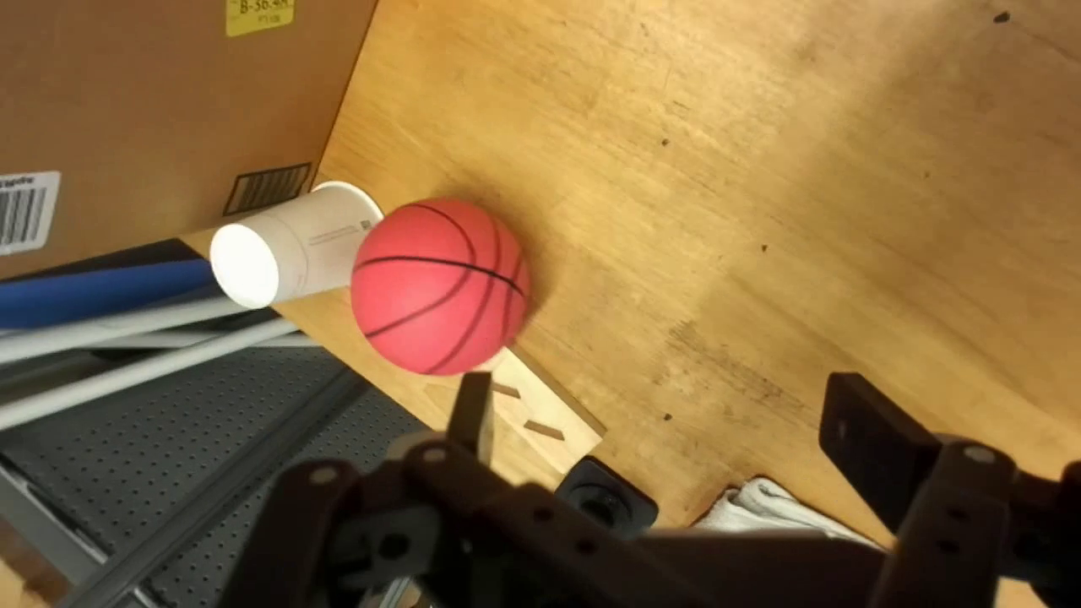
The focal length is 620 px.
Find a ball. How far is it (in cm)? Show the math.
Pixel: (441, 271)
Opposite edges: (385, 218), (494, 354)
Size in the image = √((494 − 385)² + (354 − 218)²) = 174 px
Physical size ≈ 10.9 cm
Depth = focal length × physical size / size in the image = 620 × 10.9 / 174 = 38.8 cm
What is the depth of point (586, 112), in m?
0.408
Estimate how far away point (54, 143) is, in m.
0.292
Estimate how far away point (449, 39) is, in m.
0.428
